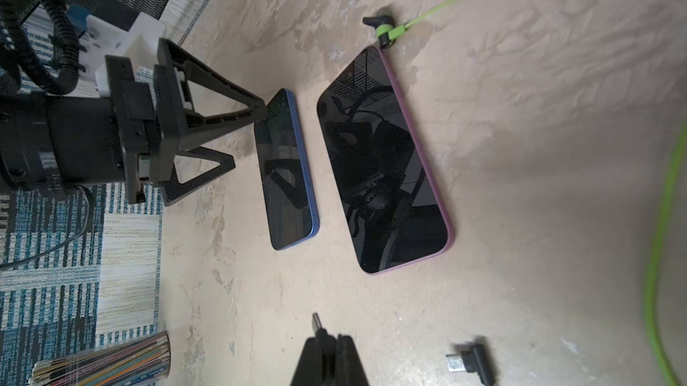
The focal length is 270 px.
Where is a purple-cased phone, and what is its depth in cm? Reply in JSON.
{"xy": [394, 211], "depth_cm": 18.3}
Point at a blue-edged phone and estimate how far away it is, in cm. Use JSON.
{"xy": [283, 165], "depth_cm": 27.9}
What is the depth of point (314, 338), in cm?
9.3
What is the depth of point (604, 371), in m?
0.114
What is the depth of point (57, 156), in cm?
16.8
